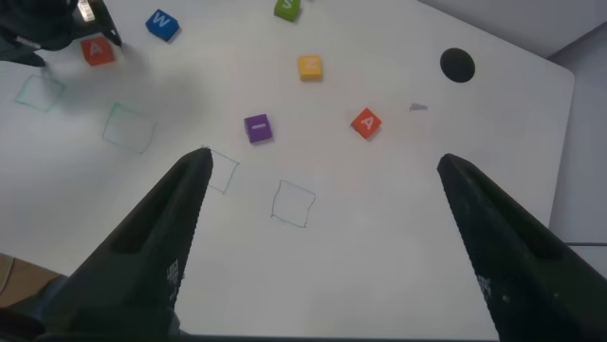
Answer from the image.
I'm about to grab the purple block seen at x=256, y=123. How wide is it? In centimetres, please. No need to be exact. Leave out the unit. 3
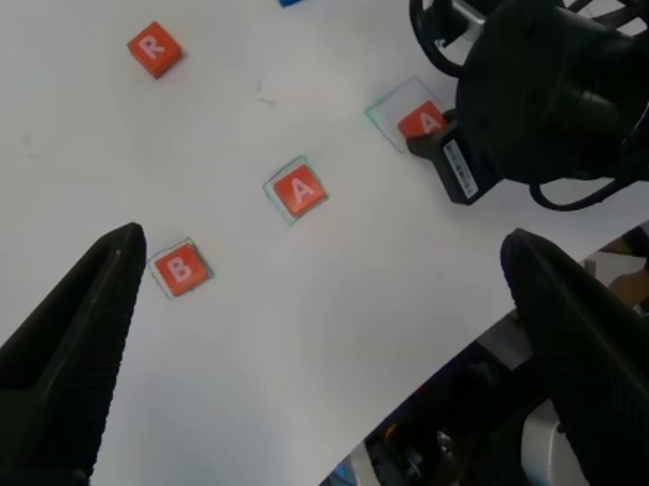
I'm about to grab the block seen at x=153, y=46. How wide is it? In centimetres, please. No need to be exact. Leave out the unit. 3
